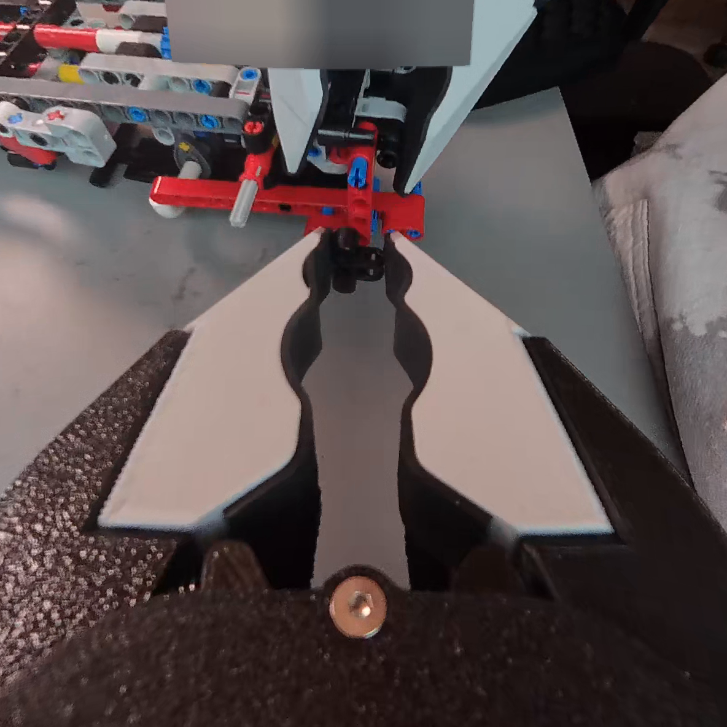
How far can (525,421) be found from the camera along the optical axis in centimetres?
8.0

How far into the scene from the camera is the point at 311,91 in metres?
0.126

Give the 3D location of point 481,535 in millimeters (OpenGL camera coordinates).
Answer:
(16, -22, -70)

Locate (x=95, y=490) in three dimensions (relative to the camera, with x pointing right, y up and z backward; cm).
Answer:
(-3.6, -1.6, -7.1)

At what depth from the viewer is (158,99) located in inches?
5.73

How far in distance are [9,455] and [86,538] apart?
13.2 cm

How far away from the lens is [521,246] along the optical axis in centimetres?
22.2

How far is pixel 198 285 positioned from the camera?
198mm

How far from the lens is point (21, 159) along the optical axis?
0.201 m

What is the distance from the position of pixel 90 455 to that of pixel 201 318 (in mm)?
34

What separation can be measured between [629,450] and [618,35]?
30.5 cm

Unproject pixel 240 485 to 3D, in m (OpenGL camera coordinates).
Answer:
(-0.017, -0.016, -0.071)

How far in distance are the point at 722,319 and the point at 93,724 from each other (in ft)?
0.688

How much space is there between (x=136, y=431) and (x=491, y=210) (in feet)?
0.646

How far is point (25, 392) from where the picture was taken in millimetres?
176

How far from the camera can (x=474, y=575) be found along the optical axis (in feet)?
0.204

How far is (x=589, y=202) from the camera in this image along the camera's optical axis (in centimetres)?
23.5
